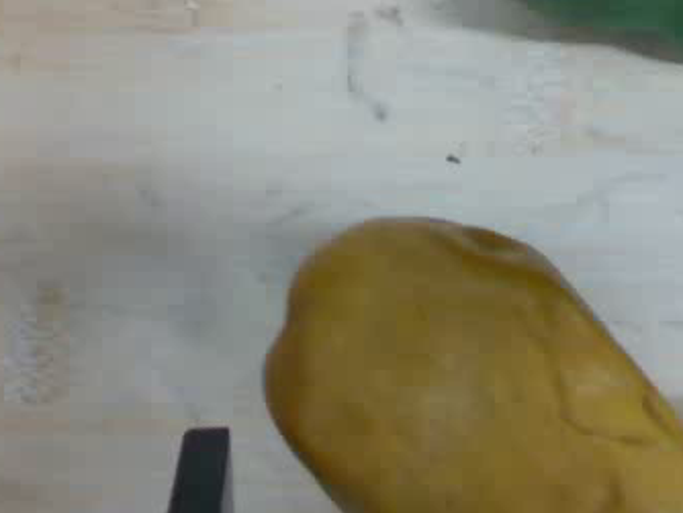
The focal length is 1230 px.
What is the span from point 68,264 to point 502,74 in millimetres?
90

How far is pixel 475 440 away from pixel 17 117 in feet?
0.404

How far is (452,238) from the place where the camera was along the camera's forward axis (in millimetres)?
183

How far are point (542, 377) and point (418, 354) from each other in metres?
0.017

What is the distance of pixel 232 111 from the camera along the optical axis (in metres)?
0.239

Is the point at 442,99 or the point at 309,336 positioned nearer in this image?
the point at 309,336

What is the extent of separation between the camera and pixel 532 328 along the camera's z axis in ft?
0.567

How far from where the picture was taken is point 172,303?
0.235 m

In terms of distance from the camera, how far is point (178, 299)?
234mm

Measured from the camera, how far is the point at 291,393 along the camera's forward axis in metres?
0.177

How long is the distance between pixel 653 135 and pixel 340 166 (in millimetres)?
57

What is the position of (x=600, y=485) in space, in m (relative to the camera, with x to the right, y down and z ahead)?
(0.034, 0.031, 0.165)

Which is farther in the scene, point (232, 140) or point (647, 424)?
point (232, 140)

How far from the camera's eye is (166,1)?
0.802 ft

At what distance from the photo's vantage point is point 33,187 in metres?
0.241

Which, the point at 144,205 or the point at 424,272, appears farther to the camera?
the point at 144,205

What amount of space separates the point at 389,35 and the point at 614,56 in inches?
1.64

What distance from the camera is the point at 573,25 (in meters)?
0.234

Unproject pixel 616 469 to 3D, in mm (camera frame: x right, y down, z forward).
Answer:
(37, 29, 166)

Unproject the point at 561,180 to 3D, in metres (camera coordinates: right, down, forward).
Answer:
(0.040, -0.014, 0.230)

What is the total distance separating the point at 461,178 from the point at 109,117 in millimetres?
69
